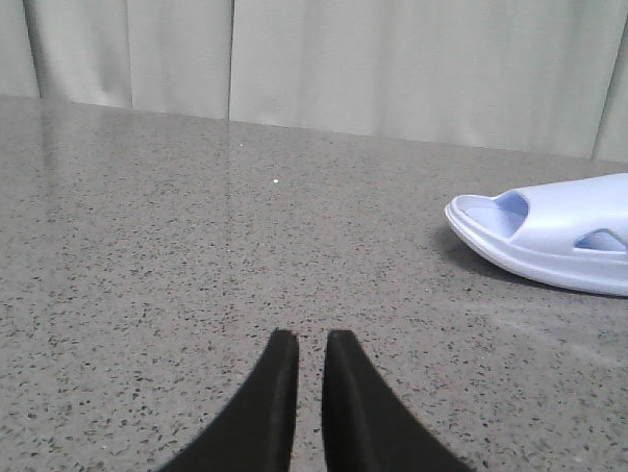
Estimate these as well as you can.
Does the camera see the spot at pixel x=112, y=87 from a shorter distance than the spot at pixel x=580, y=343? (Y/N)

N

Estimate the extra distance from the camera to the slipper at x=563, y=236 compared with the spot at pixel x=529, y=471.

4.5 inches

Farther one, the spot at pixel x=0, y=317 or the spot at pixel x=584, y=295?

The spot at pixel x=584, y=295

